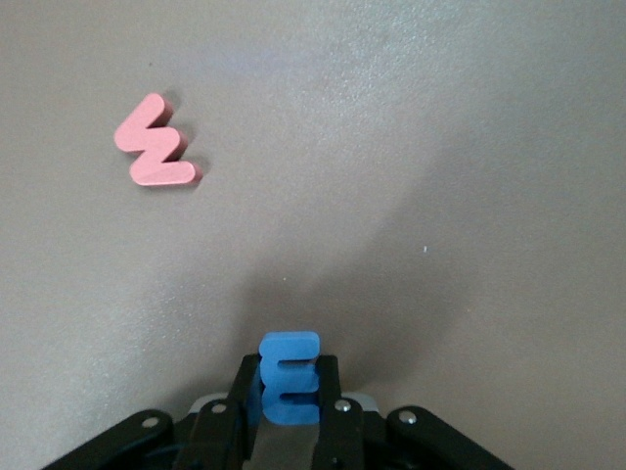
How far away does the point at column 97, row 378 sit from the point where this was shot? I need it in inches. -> 6.3 in
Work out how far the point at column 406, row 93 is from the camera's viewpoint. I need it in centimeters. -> 14.6 cm
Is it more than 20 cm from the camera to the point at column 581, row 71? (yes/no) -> no
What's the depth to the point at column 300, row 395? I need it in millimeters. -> 152 mm
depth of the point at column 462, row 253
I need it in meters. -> 0.151 m
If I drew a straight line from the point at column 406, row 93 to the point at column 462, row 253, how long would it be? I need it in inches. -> 2.6 in
